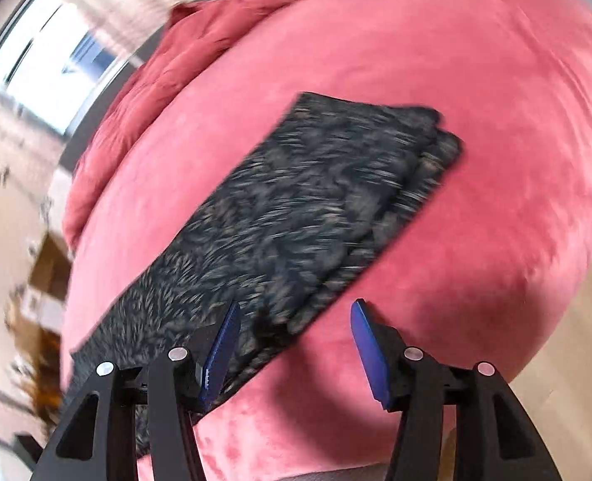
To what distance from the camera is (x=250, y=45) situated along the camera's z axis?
0.643 meters

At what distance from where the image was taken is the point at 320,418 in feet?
0.369

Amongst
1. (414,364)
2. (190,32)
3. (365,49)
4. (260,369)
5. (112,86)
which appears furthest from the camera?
(112,86)

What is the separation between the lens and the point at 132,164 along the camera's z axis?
729mm

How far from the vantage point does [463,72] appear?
163mm

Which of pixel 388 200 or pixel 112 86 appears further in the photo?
pixel 112 86

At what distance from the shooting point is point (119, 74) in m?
1.300

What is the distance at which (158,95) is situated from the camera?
92.1cm

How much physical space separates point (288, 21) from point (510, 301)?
33.95 inches

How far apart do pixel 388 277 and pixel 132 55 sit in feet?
7.228

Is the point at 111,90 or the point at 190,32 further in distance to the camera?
the point at 111,90

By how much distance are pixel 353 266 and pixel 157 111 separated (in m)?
1.208

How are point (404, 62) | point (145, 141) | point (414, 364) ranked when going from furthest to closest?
point (145, 141) → point (404, 62) → point (414, 364)

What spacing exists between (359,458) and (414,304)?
0.085 meters

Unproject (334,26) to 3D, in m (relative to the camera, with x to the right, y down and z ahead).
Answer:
(0.071, -0.395, 0.352)

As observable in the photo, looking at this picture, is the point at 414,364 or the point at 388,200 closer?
the point at 414,364

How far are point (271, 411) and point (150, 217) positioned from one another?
1.172 ft

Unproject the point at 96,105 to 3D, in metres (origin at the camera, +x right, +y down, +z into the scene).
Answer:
(-1.535, -1.041, 1.329)

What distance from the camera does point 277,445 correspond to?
0.114m

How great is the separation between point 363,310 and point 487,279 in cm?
6.7

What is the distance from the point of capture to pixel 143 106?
0.923 meters

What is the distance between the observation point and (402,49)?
0.219 m

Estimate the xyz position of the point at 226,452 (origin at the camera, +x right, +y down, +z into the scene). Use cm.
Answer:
(-4.7, 14.2, 12.5)
